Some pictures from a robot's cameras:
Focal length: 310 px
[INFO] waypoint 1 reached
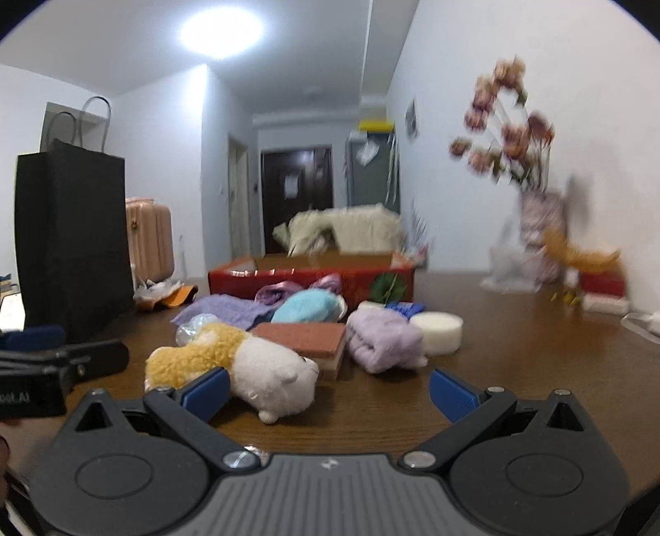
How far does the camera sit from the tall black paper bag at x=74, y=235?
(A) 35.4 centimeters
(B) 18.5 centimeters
(A) 35.4 centimeters
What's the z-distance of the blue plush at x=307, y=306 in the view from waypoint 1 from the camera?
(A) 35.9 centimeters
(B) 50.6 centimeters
(A) 35.9 centimeters
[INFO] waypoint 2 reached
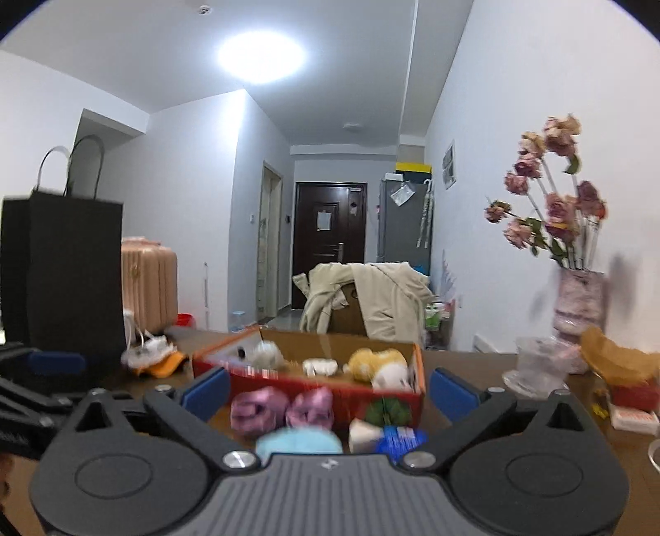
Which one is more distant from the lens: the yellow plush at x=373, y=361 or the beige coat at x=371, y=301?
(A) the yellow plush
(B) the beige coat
(B) the beige coat
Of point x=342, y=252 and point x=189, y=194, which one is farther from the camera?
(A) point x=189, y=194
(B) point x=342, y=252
(B) point x=342, y=252
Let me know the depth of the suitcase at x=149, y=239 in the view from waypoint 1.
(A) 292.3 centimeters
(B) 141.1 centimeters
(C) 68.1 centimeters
(C) 68.1 centimeters
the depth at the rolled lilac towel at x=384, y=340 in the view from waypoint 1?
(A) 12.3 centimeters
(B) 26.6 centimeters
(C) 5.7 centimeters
(B) 26.6 centimeters
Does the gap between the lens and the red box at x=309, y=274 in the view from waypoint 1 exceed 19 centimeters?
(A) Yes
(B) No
(A) Yes
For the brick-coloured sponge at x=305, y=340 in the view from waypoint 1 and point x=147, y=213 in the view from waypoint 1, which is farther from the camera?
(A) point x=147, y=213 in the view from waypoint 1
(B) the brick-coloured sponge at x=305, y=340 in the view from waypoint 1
(A) point x=147, y=213 in the view from waypoint 1
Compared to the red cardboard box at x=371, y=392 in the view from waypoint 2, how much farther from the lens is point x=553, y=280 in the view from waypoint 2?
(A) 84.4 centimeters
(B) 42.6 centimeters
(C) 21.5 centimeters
(B) 42.6 centimeters
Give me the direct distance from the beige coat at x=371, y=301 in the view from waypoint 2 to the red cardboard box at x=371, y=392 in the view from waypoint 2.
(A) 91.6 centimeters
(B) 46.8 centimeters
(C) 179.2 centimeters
(A) 91.6 centimeters
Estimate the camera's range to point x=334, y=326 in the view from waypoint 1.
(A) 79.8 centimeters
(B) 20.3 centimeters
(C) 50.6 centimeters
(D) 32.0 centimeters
(D) 32.0 centimeters
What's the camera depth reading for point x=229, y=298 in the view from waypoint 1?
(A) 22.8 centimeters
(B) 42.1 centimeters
(B) 42.1 centimeters
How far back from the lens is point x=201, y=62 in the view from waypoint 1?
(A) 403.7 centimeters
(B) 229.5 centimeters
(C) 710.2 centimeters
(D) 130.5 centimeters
(B) 229.5 centimeters
